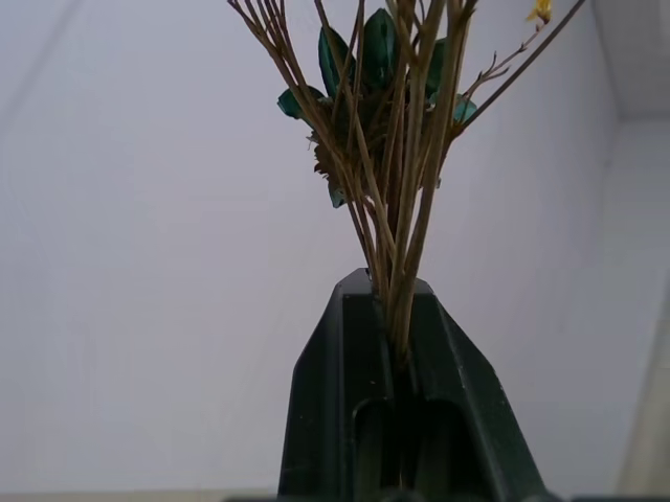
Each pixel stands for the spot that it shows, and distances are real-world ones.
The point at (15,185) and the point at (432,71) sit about 47.1 cm from each other.
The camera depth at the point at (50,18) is 40.0 cm.
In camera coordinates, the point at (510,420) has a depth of 6.1 cm.
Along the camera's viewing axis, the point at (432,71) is 8.9 cm out.
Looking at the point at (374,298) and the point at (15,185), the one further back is the point at (15,185).
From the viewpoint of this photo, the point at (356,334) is 6.7 cm away.
